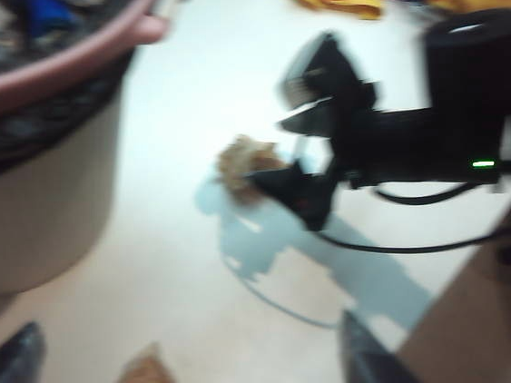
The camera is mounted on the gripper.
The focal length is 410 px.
- aim check on the trash can, tolerance 3 centimetres
- no
